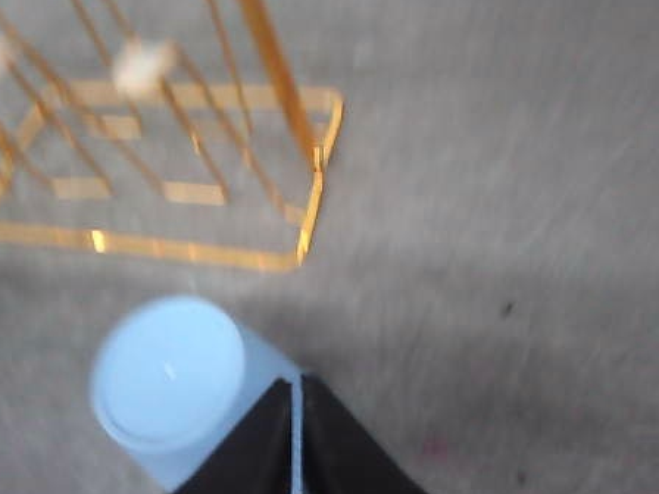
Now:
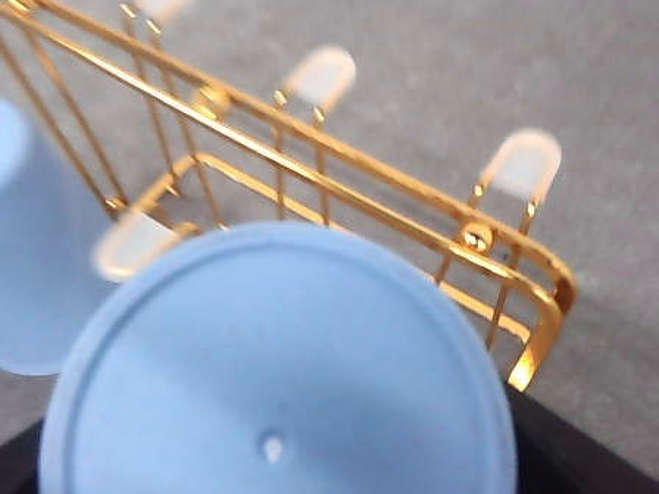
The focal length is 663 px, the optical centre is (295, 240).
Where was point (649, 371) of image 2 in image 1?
[424, 82]
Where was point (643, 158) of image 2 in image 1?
out of view
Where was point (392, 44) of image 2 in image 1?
out of view
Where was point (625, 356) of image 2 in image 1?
[405, 81]
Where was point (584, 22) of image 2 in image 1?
out of view
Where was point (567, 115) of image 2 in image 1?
out of view
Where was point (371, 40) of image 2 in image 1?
out of view
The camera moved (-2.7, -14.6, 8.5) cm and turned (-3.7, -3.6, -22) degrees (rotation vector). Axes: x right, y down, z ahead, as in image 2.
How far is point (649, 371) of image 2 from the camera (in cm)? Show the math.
In image 1: (424, 82)
Lens distortion: small
With the camera's turn undone = (424, 82) rotated by (3.7, 3.6, 22) degrees = (529, 104)
Parallax in y = 104 - 371 = -267 px
Pixels from centre = 104 - 240 = -136 px
Depth = (focal length · move down - pixels from centre · move ahead) / parallax = (663 · (-14.6) - (-136) · 8.5) / (-267) = (-9679.8 - (-1156)) / (-267) = -8523.8 / (-267) = 31.9 cm
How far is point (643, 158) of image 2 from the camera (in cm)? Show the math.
In image 1: out of view, so can't triangulate
Depth ≈ 38.7 cm
